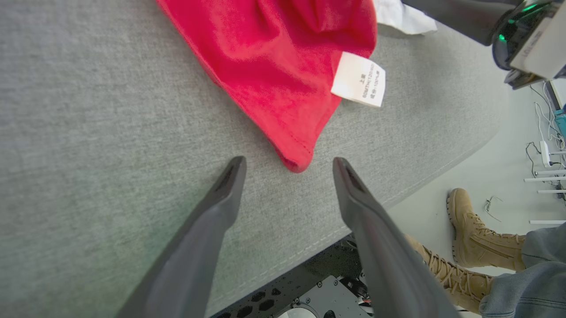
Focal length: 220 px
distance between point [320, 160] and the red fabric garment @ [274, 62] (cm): 6
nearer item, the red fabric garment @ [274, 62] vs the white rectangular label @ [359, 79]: red fabric garment
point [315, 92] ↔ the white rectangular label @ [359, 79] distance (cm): 3
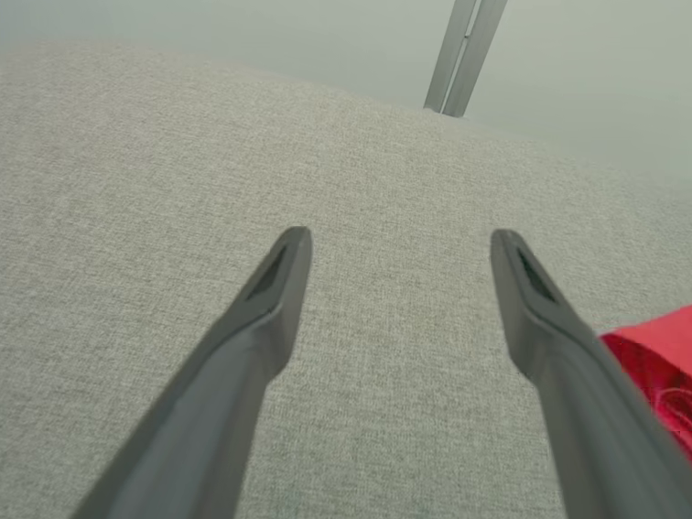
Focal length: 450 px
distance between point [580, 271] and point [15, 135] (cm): 37
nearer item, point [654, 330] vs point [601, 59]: point [654, 330]
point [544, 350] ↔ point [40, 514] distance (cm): 17
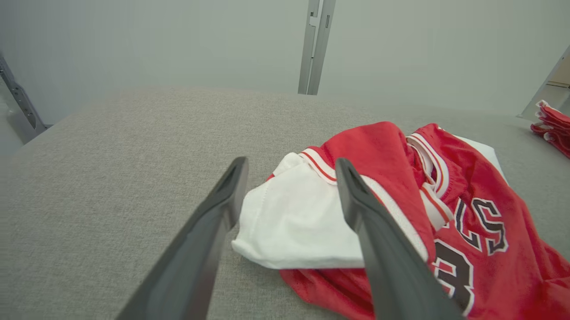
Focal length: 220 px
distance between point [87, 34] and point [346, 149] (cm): 91
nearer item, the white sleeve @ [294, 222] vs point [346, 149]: white sleeve @ [294, 222]
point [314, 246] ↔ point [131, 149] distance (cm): 26
